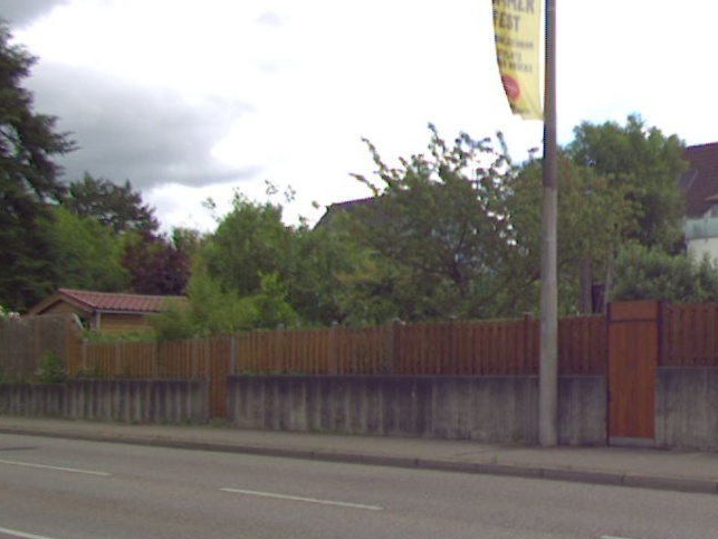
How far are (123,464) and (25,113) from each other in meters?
26.2

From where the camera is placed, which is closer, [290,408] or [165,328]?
[290,408]

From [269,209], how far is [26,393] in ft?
29.1

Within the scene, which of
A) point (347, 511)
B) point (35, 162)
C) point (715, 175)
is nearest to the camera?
point (347, 511)

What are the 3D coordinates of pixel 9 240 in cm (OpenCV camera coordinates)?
(-1158, -86, 4133)

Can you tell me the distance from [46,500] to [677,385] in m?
8.43

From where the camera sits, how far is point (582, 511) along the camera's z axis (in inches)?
417

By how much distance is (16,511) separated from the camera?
12.3m

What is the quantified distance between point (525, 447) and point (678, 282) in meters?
5.98

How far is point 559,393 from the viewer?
1744 cm

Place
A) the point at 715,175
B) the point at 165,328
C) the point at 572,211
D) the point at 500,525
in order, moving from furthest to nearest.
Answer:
the point at 715,175 > the point at 165,328 > the point at 572,211 > the point at 500,525

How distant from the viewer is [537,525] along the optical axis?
984 cm

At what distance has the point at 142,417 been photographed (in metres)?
28.2

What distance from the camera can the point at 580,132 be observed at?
159 ft

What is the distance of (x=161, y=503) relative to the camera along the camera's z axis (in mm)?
12753

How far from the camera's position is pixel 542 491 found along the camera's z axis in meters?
12.5

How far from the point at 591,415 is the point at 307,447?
4.80 metres

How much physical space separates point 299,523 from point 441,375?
32.0ft

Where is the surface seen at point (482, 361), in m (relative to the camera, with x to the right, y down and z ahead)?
(2.17, 1.54, 19.26)

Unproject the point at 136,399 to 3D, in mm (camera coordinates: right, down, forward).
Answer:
(-5232, 3121, 28521)

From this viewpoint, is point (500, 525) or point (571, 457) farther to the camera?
point (571, 457)

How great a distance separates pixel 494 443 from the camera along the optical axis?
60.6 feet
